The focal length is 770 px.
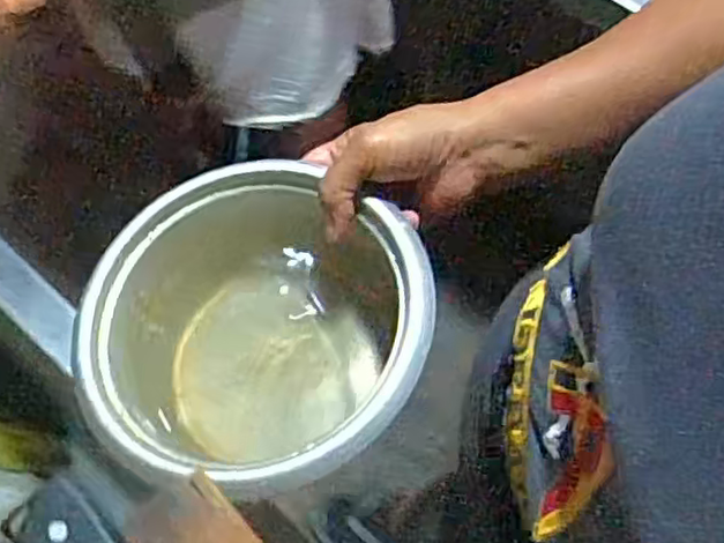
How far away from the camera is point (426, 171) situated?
0.431 m

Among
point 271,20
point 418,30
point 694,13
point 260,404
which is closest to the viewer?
point 694,13

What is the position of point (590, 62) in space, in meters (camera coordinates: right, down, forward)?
(0.125, -0.114, 0.424)

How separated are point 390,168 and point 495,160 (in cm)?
5.9

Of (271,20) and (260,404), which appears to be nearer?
(260,404)

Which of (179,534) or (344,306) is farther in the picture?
(344,306)

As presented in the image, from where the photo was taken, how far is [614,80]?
0.422 metres

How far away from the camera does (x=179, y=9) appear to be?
854mm

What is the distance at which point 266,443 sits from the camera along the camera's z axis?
463 mm

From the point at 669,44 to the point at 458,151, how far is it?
0.125 metres

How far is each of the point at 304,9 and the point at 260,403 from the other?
21.37 inches

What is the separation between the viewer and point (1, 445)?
776mm

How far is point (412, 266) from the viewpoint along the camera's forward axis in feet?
1.396

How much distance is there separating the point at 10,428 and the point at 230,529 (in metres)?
0.544

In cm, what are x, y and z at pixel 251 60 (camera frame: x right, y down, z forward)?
(-13.0, -24.6, 89.1)

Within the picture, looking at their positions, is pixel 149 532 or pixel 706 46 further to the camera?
pixel 706 46

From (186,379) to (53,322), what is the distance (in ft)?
0.585

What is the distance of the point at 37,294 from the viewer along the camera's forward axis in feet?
2.023

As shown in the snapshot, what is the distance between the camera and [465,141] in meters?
0.424

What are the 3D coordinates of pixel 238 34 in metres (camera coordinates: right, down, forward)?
(-0.140, -0.268, 0.860)

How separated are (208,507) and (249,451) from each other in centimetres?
11.6

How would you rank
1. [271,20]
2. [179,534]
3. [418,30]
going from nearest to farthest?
1. [179,534]
2. [271,20]
3. [418,30]

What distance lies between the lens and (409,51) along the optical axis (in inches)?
38.24
